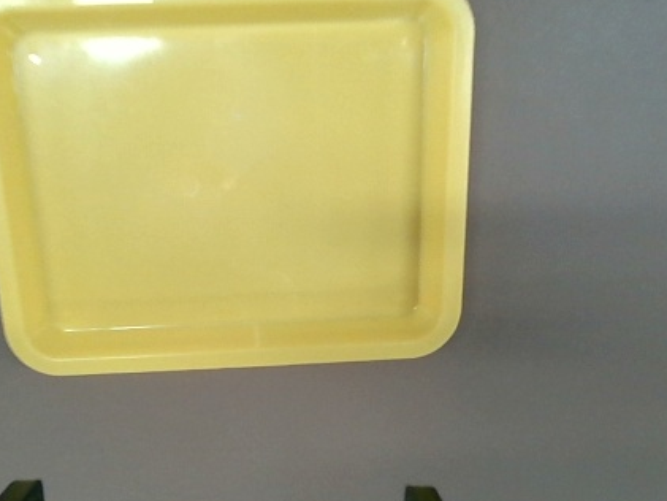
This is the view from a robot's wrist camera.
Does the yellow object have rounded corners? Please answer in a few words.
Yes, it does.

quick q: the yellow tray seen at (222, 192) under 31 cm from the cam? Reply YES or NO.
NO

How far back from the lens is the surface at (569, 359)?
~51.5 cm

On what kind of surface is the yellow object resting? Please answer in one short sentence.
The yellow object is resting on a plain grey surface.

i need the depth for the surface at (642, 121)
~47.7 cm

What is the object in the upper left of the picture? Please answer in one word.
Tray

